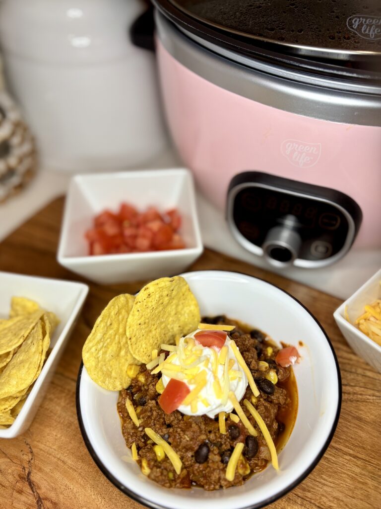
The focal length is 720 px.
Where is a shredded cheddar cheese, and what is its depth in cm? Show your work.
Pixel: (263, 432)
Opposite edges: (247, 399), (278, 469)
Span in the image = √((278 − 247)² + (469 − 399)²) = 77 px
Physical span ≈ 4.4 cm
Depth = focal length × physical span / span in the image = 720 × 4.4 / 77 = 41.1 cm
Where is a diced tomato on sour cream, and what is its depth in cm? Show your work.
Pixel: (173, 395)
Opposite edges: (163, 409), (183, 381)
Span in the image = √((183 − 163)² + (409 − 381)²) = 34 px
Physical span ≈ 2.0 cm
Depth = focal length × physical span / span in the image = 720 × 2.0 / 34 = 42.4 cm
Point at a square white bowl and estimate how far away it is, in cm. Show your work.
Pixel: (142, 198)
Opposite edges: (60, 239), (195, 207)
Span in the image = √((195 − 60)² + (239 − 207)²) = 139 px
Physical span ≈ 10.7 cm
Depth = focal length × physical span / span in the image = 720 × 10.7 / 139 = 55.4 cm
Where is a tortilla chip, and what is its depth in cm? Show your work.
Pixel: (109, 345)
Opposite edges: (104, 388), (118, 296)
Span in the image = √((118 − 104)² + (388 − 296)²) = 93 px
Physical span ≈ 5.6 cm
Depth = focal length × physical span / span in the image = 720 × 5.6 / 93 = 43.4 cm
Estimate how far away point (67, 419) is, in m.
0.462
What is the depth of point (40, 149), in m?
0.643
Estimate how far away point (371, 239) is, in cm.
49.2
